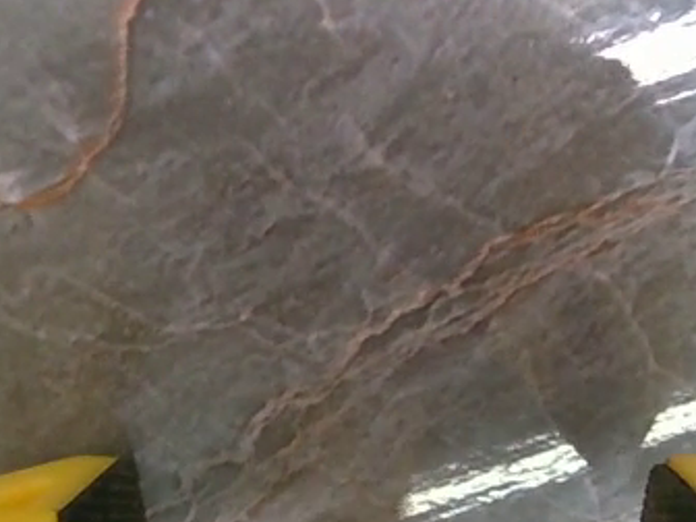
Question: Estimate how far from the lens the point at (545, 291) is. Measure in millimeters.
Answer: 86 mm

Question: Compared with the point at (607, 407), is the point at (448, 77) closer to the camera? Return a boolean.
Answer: true

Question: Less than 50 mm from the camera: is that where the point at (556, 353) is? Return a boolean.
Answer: false

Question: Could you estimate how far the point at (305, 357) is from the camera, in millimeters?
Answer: 88 mm

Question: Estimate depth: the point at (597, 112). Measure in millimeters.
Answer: 76 mm

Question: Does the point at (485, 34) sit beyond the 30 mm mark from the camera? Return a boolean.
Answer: true

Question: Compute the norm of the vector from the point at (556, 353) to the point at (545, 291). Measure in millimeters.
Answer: 8 mm

